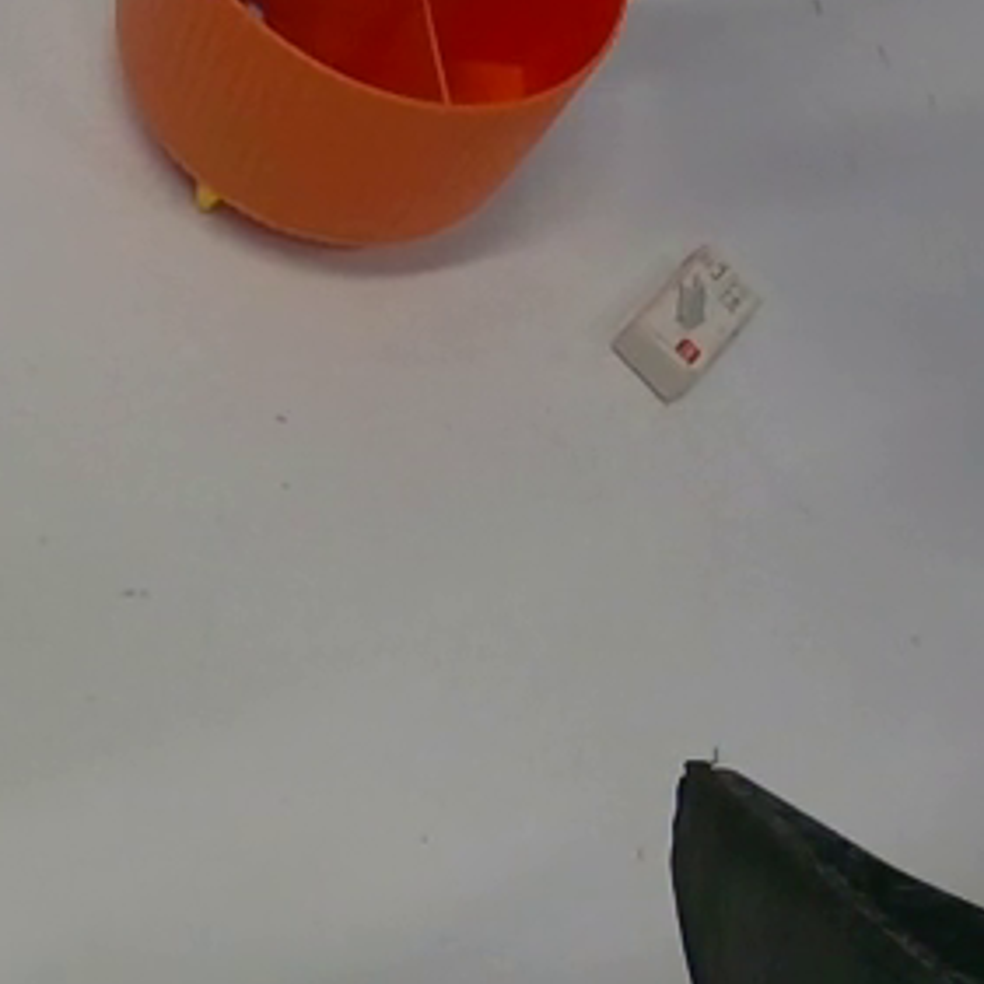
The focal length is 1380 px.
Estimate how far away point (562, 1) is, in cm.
43.8
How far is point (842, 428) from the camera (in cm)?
51.5
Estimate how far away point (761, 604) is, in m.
0.480
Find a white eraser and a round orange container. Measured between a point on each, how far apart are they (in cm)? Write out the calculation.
White eraser: at (688, 320), depth ~ 48.4 cm
Round orange container: at (316, 113), depth ~ 38.2 cm
Gap in the image plane ~ 13.3 cm
Depth gap = 48.4 - 38.2 = 10.2 cm
Straight-line distance = sqrt(gap in the image plane**2 + depth gap**2) = sqrt(13.3**2 + 10.2**2) = 16.8 cm
